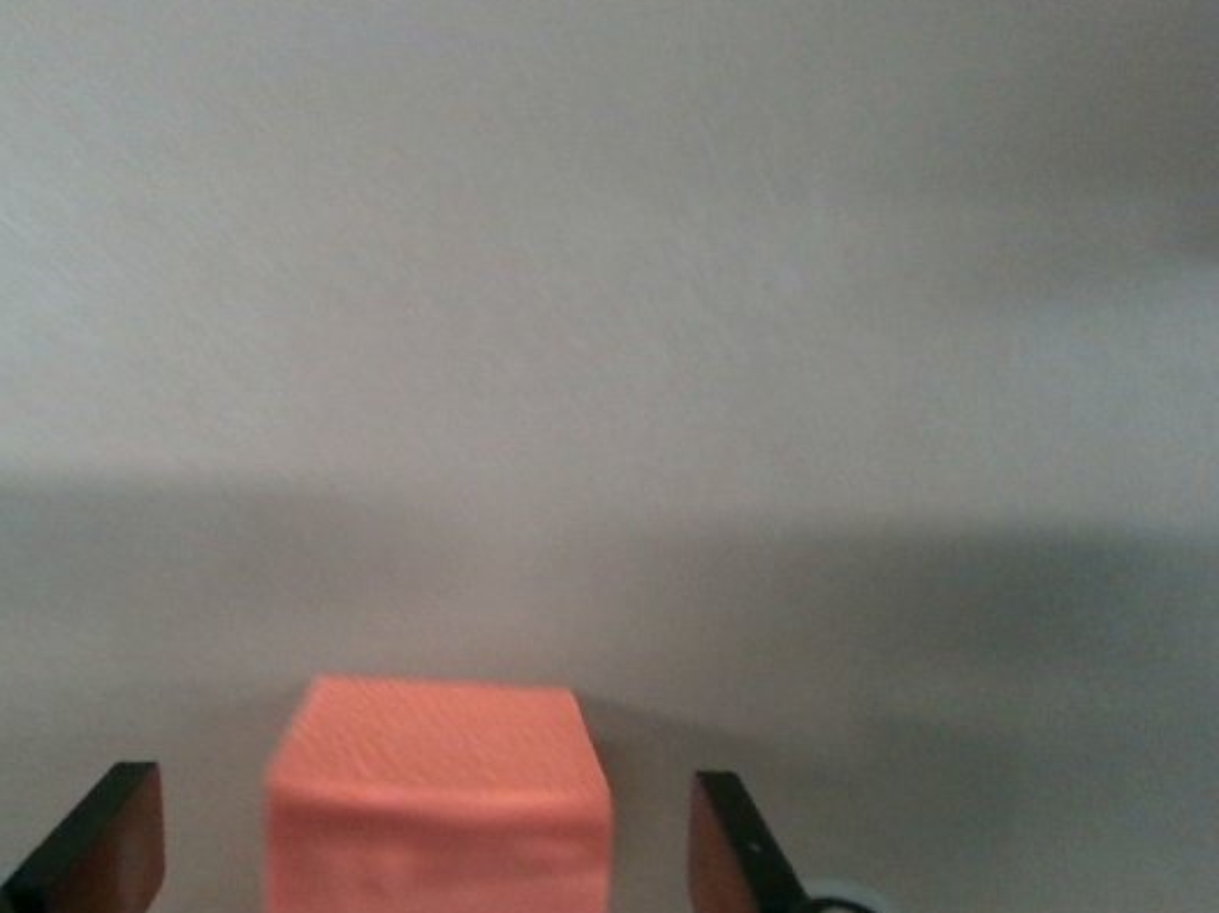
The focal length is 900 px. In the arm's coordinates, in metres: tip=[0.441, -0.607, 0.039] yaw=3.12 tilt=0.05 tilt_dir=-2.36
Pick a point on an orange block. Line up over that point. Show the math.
Orange block: at (434, 851)
Going straight down, the gripper lands at: (428, 815)
Error right in the image ≈ 0.002 m
Error up in the image ≈ 0.000 m
Image right, in the arm's axes = (cos(yaw), sin(yaw)) = (cos(3.12), sin(3.12)) = (-1.000, 0.022)
Image up, in the arm's axes = (-sin(yaw), cos(yaw)) = (-0.022, -1.000)
Move = error right * image right + error up * image up = 0.002 * (-1.000, 0.022) + 0.000 * (-0.022, -1.000) = (-0.002, 0.000) m
New position = tip + move = (0.441, -0.607) + (-0.002, 0.000) = (0.439, -0.607) m
Distance to move = sqrt((-0.002)^2 + 0.000^2) = 0.002 m
Lined up already (within 0.02 m)? 0.002 < 0.02, so yes
